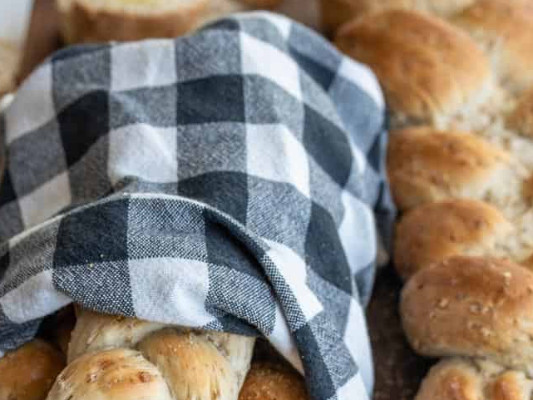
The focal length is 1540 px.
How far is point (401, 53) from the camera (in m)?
0.780
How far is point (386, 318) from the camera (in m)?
0.738
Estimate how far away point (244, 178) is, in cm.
64.7
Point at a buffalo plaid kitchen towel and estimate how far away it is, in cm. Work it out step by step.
Position in the image: (201, 207)
Edge pixels: (6, 153), (384, 249)
Apparent size = √((384 − 6)² + (249 − 153)²) = 390 px
True size ≈ 16.7 cm
Distance from the camera = focal length × true size ÷ apparent size = 1540 × 16.7 ÷ 390 = 65.9 cm
